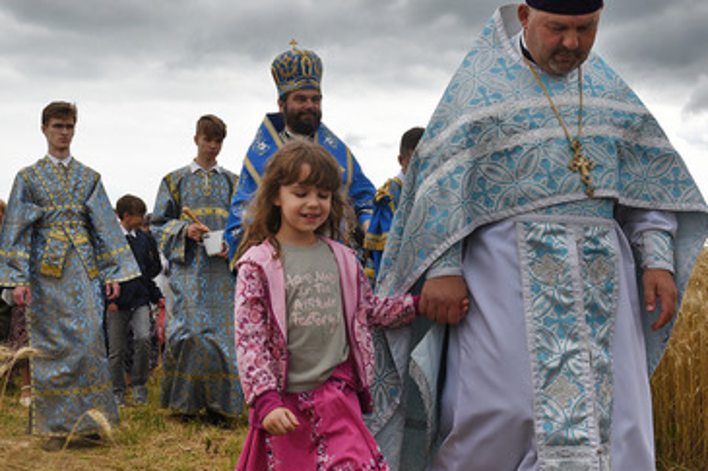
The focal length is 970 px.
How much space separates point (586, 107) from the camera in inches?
144

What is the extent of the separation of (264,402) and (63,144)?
4296mm

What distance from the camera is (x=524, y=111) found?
3.60m

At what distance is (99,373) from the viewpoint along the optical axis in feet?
22.3

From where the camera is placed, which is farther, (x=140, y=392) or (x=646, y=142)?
(x=140, y=392)

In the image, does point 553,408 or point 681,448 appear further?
point 681,448

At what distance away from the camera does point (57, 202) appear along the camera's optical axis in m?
6.71

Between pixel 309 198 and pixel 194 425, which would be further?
pixel 194 425

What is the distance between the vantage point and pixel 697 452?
574 centimetres

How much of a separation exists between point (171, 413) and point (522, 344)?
216 inches

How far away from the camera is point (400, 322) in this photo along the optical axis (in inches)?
139

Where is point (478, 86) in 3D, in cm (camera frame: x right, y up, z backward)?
(46, 56, -366)

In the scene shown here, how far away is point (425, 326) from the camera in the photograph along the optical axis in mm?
3745

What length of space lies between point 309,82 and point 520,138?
228 centimetres

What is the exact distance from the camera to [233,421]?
7991 mm

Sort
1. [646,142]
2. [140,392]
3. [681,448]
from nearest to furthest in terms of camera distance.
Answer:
[646,142]
[681,448]
[140,392]

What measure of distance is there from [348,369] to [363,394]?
0.49 feet

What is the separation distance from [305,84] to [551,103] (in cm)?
226

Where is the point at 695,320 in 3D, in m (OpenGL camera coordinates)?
(2.04, -0.51, -6.00)

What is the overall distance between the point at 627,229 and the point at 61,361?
4.30 m

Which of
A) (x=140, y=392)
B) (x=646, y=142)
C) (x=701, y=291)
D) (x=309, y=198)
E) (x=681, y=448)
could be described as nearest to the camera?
(x=309, y=198)

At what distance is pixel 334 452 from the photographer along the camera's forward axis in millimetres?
3006

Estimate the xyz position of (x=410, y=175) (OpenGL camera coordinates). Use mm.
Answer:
(216, 233, -3782)
